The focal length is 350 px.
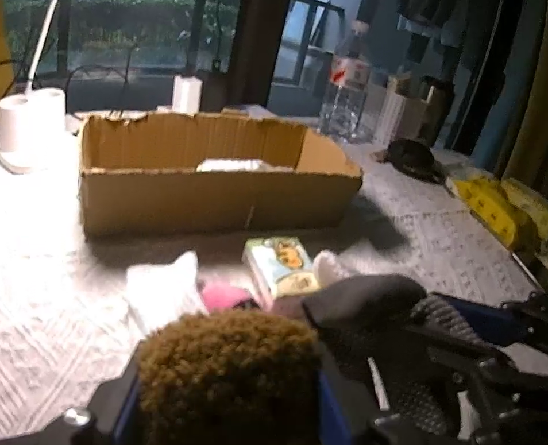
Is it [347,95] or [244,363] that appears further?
[347,95]

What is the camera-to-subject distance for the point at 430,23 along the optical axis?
1385mm

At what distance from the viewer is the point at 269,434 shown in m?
0.086

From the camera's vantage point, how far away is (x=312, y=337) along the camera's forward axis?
10.8 centimetres

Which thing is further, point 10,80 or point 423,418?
point 10,80

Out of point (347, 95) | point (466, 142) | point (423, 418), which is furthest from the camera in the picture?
point (466, 142)

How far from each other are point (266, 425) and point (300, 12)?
2.488 m

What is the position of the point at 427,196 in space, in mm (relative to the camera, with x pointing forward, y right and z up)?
(518, 243, 46)

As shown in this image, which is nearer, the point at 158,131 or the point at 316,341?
the point at 316,341

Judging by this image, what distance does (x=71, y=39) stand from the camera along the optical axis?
46.0 centimetres

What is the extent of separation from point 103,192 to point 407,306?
8.55 inches

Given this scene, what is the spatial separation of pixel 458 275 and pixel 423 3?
1.585 metres

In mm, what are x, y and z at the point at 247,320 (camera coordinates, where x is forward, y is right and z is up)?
(100, -7, -29)

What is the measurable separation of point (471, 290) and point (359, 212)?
0.161 m

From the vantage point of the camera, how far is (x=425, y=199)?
50.4cm

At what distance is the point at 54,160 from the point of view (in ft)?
1.123

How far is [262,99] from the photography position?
67.7 cm

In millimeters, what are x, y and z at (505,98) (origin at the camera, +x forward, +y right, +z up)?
(967, 805, 445)

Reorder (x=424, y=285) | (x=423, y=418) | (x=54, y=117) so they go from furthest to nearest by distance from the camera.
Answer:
1. (x=54, y=117)
2. (x=424, y=285)
3. (x=423, y=418)

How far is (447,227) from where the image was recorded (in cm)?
44.8

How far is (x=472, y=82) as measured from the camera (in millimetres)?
988

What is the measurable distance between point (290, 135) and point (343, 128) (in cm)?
21.9

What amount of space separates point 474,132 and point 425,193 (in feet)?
2.541
